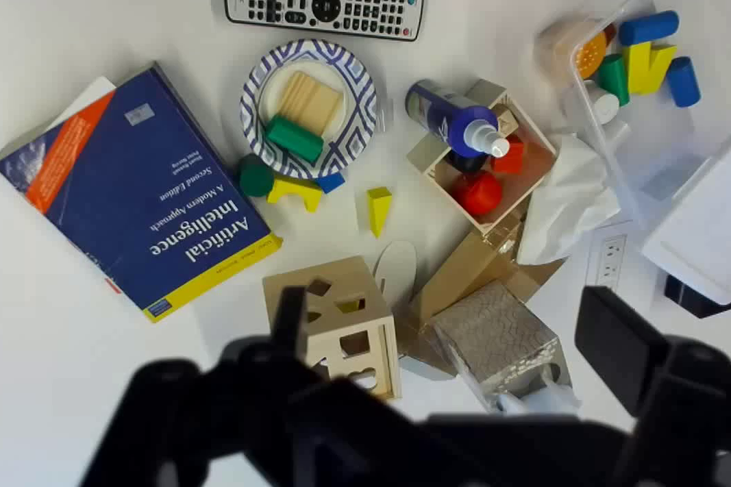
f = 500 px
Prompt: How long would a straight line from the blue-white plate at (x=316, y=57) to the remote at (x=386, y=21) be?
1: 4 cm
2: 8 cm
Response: 2: 8 cm

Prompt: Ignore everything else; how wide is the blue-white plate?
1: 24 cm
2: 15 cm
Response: 2: 15 cm

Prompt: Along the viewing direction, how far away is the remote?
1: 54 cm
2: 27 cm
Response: 1: 54 cm

